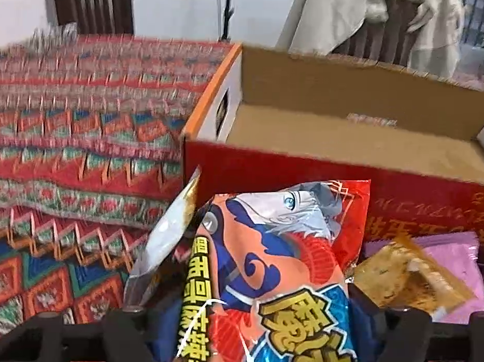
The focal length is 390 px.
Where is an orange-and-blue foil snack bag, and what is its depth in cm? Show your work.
Pixel: (264, 320)
Edge pixels: (184, 293), (348, 296)
Size in the image = sqrt((348 - 184)^2 + (296 - 293)^2) = 164 px
Real size: about 5.9 cm
Distance = focal length * real size / size in the image = 390 * 5.9 / 164 = 14.0 cm
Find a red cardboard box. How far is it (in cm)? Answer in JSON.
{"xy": [445, 154], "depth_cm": 40.0}
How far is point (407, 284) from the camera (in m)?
0.180
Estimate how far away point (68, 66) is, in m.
0.502
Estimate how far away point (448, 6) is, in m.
0.993
